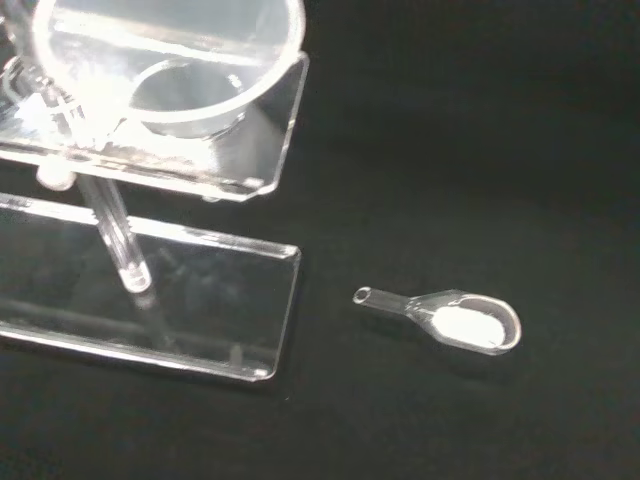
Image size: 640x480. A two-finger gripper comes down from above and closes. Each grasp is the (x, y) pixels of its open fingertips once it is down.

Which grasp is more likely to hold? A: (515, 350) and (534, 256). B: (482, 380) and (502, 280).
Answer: B

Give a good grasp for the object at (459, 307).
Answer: [[443, 359], [461, 274]]

